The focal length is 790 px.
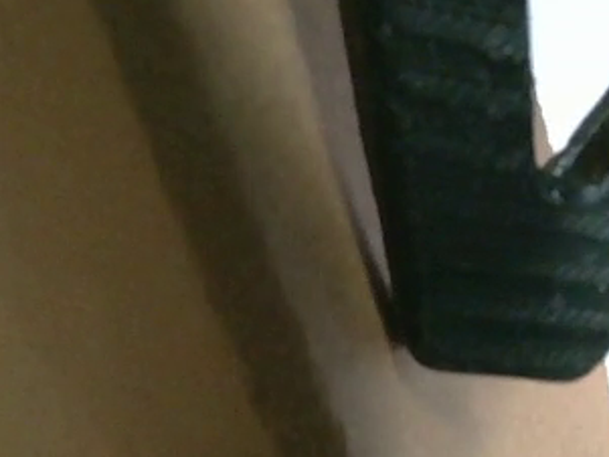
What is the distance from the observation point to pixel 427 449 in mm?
73

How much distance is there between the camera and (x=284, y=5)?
0.060m

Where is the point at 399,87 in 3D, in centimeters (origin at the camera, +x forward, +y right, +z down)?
(4.8, 0.6, -0.8)

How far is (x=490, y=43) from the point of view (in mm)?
48

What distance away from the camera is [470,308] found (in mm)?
55

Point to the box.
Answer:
[39,320]

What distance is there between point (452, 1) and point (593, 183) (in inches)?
0.68

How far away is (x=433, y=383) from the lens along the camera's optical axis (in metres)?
0.073

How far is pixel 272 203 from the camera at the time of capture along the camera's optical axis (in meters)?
0.061

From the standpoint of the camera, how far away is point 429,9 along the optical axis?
4.6 cm

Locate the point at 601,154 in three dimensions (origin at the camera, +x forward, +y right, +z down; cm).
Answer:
(5.5, 2.1, -0.5)

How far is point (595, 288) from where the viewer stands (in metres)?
0.056
